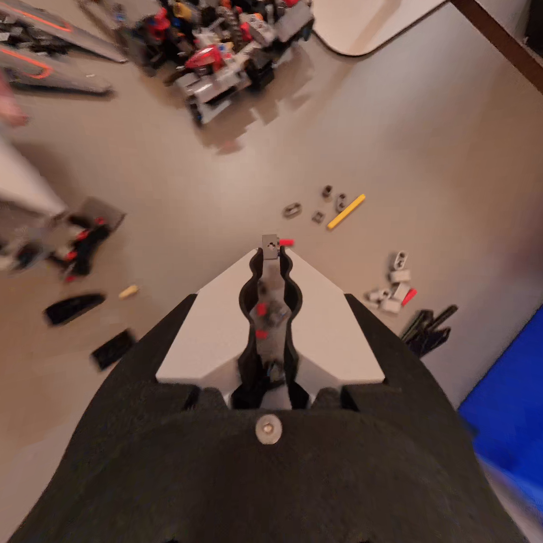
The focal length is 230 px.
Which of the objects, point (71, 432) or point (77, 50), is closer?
point (71, 432)

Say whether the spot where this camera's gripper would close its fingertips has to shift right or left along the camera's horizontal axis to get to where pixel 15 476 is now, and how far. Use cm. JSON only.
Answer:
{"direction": "left", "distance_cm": 18.0}

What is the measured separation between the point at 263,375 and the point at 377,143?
0.21 meters

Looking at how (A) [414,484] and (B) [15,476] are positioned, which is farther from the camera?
(B) [15,476]

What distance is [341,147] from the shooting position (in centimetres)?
19.3

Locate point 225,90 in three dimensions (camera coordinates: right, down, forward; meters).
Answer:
(-0.034, -0.136, 0.172)

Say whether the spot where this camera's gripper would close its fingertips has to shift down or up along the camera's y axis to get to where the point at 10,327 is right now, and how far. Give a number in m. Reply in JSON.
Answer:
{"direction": "down", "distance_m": 0.057}

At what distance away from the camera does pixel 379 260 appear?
7.17 inches

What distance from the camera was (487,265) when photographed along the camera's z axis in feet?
0.60

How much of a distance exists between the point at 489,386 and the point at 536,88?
259 mm

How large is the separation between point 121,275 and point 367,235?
0.20 meters

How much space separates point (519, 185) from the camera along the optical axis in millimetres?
191

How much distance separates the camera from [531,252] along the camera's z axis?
184 millimetres

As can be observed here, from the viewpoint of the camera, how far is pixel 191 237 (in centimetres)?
18.2

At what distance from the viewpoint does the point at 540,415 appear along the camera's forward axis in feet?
0.40

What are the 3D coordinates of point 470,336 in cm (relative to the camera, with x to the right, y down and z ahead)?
(15.3, 5.0, 17.5)

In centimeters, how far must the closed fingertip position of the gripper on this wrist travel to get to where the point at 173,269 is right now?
8.3

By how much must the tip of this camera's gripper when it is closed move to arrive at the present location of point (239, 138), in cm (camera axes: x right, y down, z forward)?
(-2.7, -9.8, 4.1)

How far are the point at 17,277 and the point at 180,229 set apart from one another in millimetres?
130

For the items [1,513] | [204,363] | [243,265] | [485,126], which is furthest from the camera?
[485,126]

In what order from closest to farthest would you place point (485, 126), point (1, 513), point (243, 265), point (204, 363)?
point (204, 363), point (243, 265), point (1, 513), point (485, 126)

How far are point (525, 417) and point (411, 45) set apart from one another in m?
0.30

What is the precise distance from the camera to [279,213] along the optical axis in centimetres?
18.6

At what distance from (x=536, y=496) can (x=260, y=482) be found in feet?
0.56

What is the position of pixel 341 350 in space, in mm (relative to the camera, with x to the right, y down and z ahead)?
(22, 25, 71)

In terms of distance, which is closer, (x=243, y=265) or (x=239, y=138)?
(x=243, y=265)

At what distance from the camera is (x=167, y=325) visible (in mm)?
79
